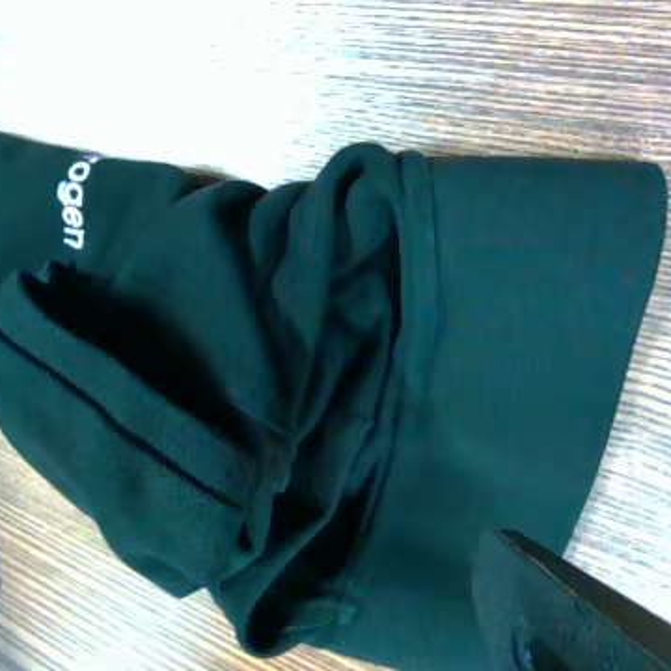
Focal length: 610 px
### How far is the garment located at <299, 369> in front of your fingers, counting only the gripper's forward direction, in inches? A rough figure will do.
3 inches

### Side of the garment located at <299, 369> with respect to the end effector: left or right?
right

